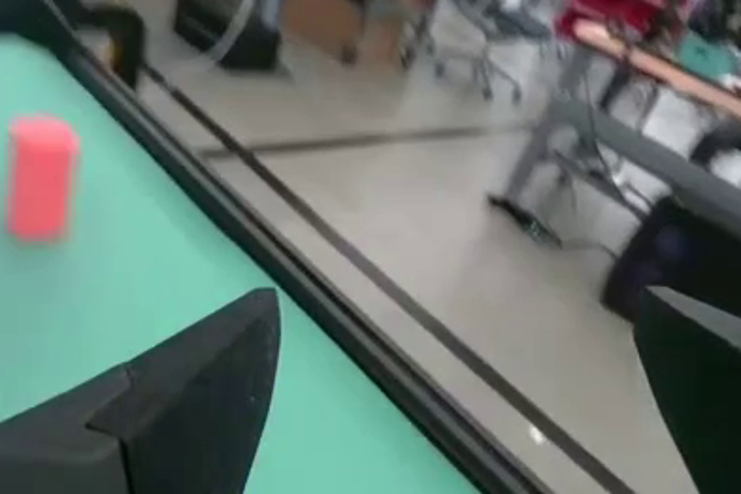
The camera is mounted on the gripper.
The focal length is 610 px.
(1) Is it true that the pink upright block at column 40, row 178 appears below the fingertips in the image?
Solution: No.
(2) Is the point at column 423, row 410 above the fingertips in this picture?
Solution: No.
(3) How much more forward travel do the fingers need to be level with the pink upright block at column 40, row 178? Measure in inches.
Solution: 7.8 in.
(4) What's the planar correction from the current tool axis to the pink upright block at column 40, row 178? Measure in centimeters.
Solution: Left: 19.4 cm and down: 3.9 cm.
